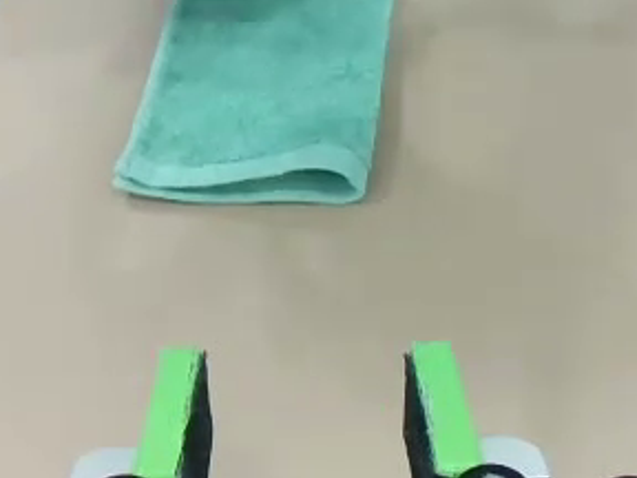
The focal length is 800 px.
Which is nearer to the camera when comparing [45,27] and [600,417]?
[600,417]

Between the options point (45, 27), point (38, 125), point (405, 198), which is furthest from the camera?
point (45, 27)

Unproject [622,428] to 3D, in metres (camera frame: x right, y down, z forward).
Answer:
(0.157, 0.100, 0.389)

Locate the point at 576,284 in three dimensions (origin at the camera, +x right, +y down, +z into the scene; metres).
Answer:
(0.144, 0.027, 0.434)

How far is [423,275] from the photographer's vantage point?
0.451m

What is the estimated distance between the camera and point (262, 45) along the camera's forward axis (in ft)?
1.827

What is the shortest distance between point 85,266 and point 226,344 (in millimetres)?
109

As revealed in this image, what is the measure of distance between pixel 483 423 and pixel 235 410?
131mm

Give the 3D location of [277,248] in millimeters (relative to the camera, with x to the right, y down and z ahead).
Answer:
(-24, 6, 472)

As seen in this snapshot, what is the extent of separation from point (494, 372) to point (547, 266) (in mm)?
71

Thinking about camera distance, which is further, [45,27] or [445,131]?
[45,27]

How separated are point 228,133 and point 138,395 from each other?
0.183 m

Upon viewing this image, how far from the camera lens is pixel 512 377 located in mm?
413

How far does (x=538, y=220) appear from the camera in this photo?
0.458m

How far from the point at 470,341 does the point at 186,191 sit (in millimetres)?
199

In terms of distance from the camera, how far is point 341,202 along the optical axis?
0.484 metres

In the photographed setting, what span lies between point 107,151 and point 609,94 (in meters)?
0.338

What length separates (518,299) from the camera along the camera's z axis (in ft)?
1.427

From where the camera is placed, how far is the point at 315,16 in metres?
0.559

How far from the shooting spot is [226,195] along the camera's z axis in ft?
1.622

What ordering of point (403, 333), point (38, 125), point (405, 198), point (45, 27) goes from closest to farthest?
point (403, 333) → point (405, 198) → point (38, 125) → point (45, 27)

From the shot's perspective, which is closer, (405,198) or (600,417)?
(600,417)

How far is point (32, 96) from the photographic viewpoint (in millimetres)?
568
